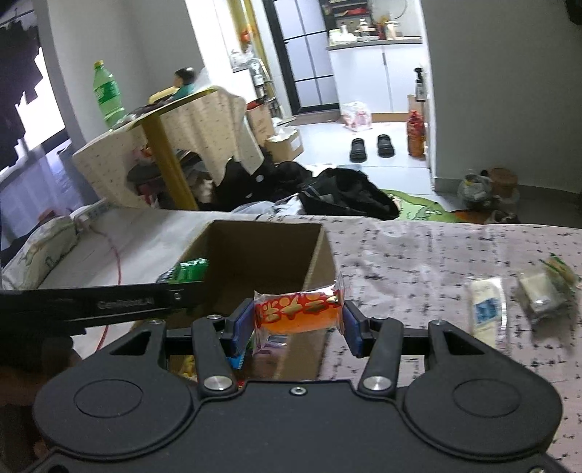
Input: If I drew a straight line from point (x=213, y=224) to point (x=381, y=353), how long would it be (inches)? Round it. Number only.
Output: 12
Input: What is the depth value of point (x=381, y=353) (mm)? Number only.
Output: 70
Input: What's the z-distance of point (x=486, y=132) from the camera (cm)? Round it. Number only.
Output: 95
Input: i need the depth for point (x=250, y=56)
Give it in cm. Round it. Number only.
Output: 249
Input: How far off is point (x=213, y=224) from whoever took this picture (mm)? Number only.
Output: 346
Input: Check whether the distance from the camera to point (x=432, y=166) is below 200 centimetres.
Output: Yes.
